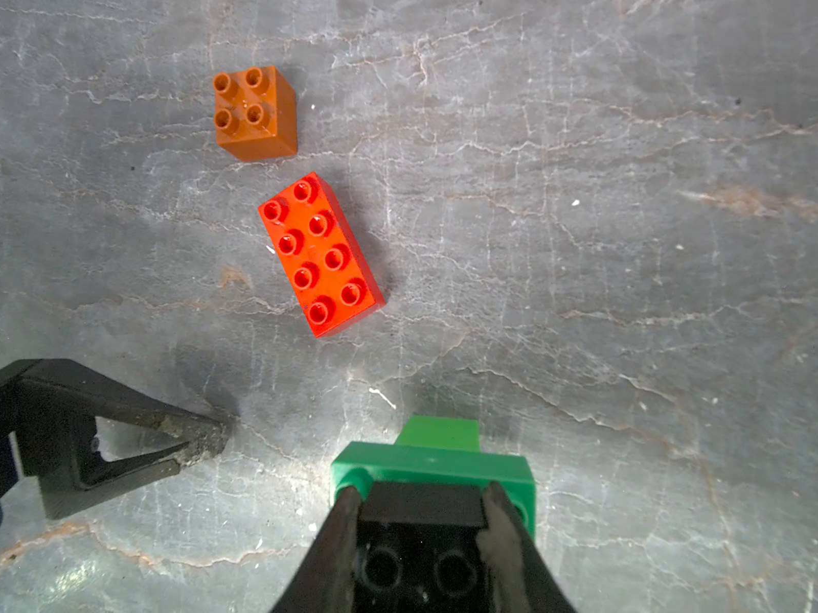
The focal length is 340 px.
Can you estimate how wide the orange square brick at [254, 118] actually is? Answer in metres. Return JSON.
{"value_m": 0.037}
